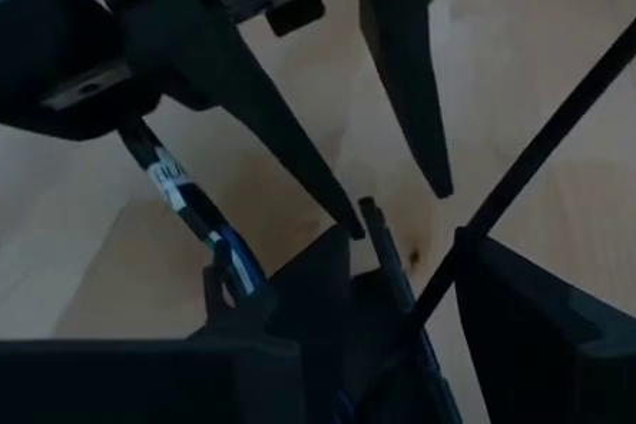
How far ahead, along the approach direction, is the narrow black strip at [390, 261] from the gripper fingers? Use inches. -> Approx. 1.5in
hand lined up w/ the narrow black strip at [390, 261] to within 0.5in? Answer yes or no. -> No
